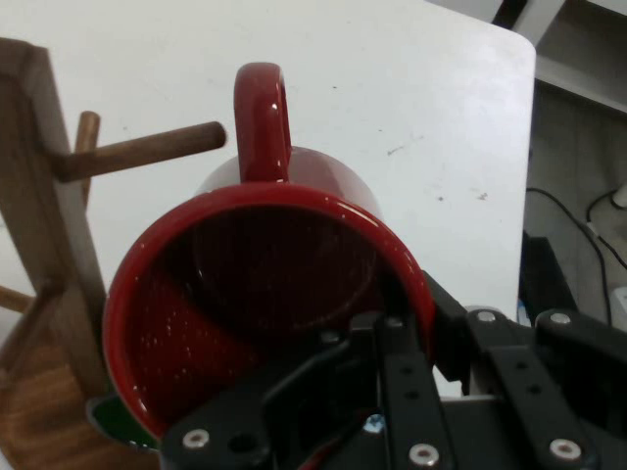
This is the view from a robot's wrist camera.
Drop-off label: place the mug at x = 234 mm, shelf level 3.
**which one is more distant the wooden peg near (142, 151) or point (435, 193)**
Of the two, the wooden peg near (142, 151) and point (435, 193), the farther is point (435, 193).

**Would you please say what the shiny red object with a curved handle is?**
It is a red mug.

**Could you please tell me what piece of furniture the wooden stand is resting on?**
On a white table.

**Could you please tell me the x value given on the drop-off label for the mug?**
The x value given on the label is 234 mm.

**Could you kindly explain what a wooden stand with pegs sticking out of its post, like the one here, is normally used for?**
It is normally used for hanging mugs or cups.

